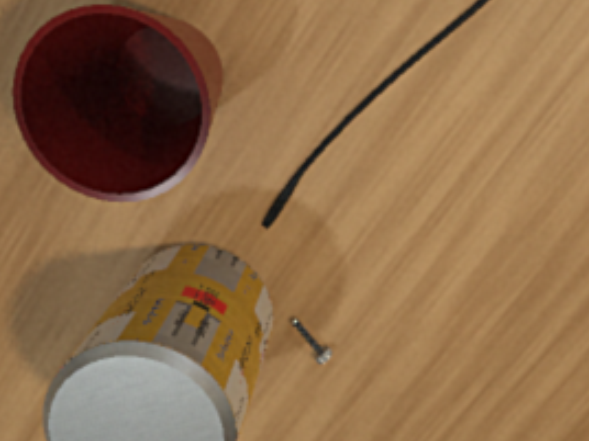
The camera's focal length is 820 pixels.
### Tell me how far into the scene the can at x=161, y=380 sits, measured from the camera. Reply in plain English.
It's roughly 30.1 centimeters from the lens.

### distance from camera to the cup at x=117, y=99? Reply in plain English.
I'd estimate 37.3 centimeters.

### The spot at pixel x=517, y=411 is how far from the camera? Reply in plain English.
Depth: 41.2 centimeters.

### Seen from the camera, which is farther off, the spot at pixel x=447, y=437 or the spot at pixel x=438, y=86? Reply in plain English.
My answer is the spot at pixel x=447, y=437.

